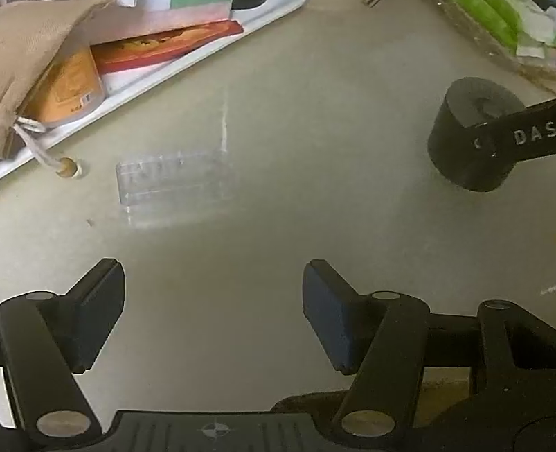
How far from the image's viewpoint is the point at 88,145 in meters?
0.306

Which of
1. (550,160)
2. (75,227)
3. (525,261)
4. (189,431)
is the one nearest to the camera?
(189,431)

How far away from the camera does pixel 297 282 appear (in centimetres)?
27.4

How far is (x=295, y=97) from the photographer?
1.183 ft

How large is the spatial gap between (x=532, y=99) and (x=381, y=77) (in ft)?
0.478

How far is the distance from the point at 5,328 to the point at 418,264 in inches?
9.60

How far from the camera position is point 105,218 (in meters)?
0.278

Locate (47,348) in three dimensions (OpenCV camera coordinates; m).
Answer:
(-0.039, 0.022, 0.081)

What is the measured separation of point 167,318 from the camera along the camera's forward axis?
250 millimetres

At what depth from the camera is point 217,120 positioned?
0.335m

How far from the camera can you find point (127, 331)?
24.3 centimetres

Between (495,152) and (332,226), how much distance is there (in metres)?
0.114

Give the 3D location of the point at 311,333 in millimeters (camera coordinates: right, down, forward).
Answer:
(18, 54, 258)

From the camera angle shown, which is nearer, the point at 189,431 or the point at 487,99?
the point at 189,431

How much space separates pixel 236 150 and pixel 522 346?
25.3 cm

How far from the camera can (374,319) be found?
0.346 ft

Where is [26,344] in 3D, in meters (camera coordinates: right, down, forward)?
(-0.043, 0.022, 0.081)

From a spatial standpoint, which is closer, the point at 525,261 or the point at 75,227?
the point at 75,227

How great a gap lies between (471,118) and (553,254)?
0.115m

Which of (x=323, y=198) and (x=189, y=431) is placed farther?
(x=323, y=198)

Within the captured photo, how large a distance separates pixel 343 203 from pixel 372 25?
212mm

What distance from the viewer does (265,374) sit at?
0.242 m

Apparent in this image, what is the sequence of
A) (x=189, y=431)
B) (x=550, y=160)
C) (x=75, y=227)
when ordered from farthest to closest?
(x=550, y=160) → (x=75, y=227) → (x=189, y=431)
